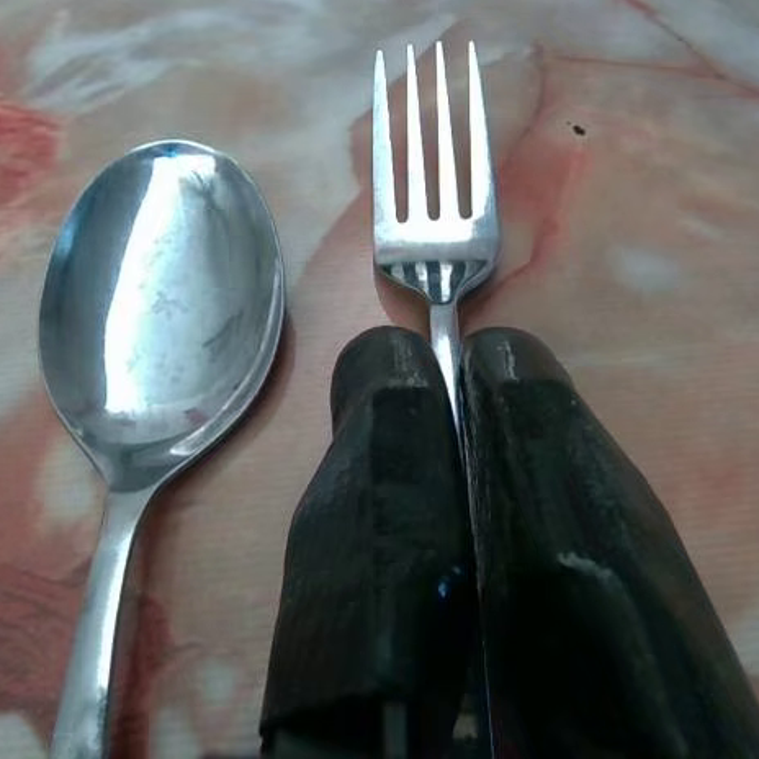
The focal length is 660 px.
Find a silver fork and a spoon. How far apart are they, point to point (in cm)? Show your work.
Silver fork: pixel (442, 255), depth: about 12.7 cm
Spoon: pixel (161, 301), depth: about 10.8 cm
Gap in the image plane: about 5.0 cm
Depth gap = 12.7 - 10.8 = 1.9 cm
Distance = sqrt(gap in the image plane^2 + depth gap^2) = sqrt(5.0^2 + 1.9^2) = 5.3 cm
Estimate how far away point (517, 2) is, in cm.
18.0
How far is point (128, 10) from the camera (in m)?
0.183
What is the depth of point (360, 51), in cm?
16.8
